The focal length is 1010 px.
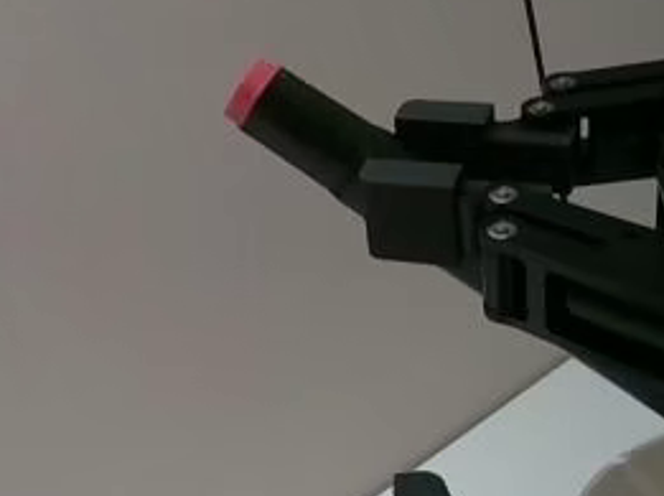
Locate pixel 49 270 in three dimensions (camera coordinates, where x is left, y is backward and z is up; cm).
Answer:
(9.5, -32.9, -0.8)

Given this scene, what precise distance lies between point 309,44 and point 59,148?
0.369 ft

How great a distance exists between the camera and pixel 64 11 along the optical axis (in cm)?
31.9

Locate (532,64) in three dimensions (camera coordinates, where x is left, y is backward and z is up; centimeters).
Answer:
(-8.9, -47.3, 8.3)

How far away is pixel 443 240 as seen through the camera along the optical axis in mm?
185

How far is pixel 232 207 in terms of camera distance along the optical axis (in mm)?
376

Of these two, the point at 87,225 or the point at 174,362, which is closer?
the point at 87,225

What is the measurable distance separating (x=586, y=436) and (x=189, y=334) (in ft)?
0.640

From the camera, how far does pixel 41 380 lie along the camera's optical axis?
1.094 feet

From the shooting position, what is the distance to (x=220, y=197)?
37.1cm

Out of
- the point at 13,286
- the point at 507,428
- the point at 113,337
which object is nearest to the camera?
the point at 13,286

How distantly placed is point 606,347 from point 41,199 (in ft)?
0.702

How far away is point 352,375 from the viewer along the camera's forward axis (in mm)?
428

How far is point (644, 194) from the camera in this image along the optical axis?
21.36 inches

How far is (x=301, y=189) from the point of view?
396 millimetres

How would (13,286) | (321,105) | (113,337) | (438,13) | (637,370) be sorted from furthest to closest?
(438,13), (113,337), (13,286), (321,105), (637,370)

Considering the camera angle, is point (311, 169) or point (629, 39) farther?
point (629, 39)

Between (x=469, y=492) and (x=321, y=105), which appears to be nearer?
(x=321, y=105)

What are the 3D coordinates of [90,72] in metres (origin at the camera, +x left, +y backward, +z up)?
(0.081, -0.328, 0.059)

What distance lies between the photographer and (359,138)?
19.6 centimetres

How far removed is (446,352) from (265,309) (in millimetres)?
105

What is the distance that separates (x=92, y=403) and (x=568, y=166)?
0.684ft

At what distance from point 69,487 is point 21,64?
5.82 inches
